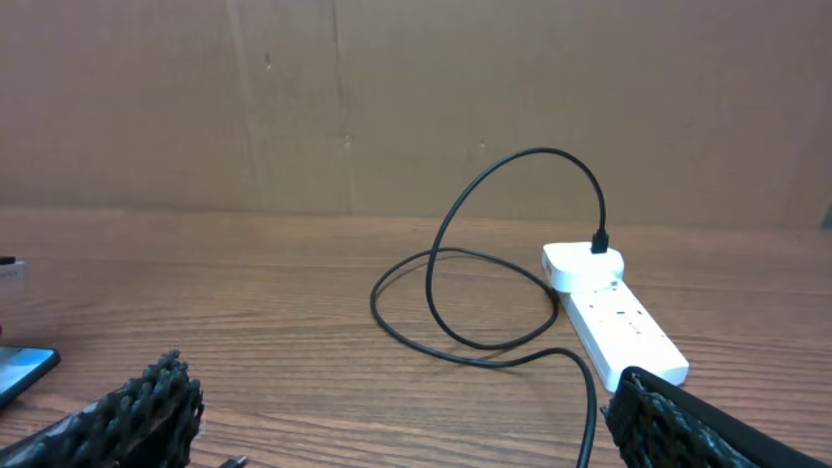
Measured against the claw, the phone at (27,363) lies left.
The fingertips would draw level with the phone at (27,363) after a forward move of 20.1 centimeters.
